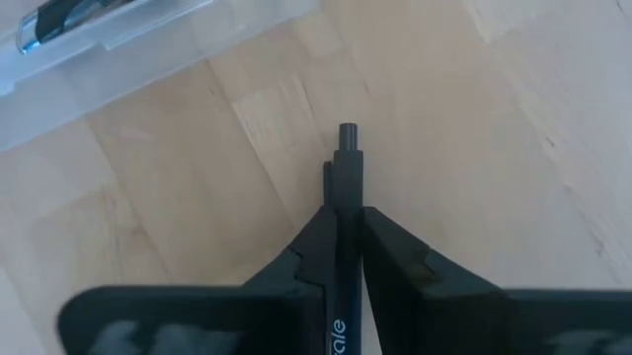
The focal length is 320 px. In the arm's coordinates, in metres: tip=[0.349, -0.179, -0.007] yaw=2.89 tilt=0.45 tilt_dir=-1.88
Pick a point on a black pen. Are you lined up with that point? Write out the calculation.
Black pen: pixel (346, 198)
Spot straight below the gripper: (347, 232)
Offset right in the image ≈ -0.002 m
Offset up in the image ≈ 0.012 m
Image right, in the arm's axes = (cos(yaw), sin(yaw)) = (cos(2.89), sin(2.89)) = (-0.969, 0.249)
Image up, in the arm's axes = (-sin(yaw), cos(yaw)) = (-0.249, -0.969)
Move = offset right × image right + offset up × image up = -0.002 × (-0.969, 0.249) + 0.012 × (-0.249, -0.969) = (-0.001, -0.012) m
Goal = tip + move = (0.349, -0.179) + (-0.001, -0.012) = (0.348, -0.191) m
Distance to move = √((-0.001)² + (-0.012)²) = 0.012 m
Lined up (within 0.02 m)? 0.012 < 0.02, so yes
